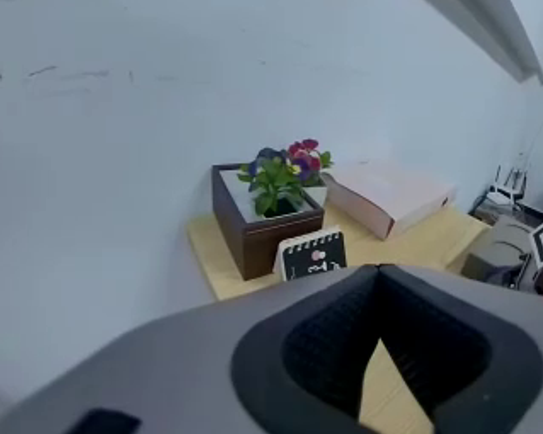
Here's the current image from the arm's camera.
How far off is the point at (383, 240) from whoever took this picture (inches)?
18.9
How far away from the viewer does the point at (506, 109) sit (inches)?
46.7
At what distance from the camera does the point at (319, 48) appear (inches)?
17.9
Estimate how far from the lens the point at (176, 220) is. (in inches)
20.4
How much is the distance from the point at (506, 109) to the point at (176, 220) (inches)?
80.6
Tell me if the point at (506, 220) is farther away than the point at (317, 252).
Yep
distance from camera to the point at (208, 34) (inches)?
14.6
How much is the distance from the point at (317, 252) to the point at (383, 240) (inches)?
7.1
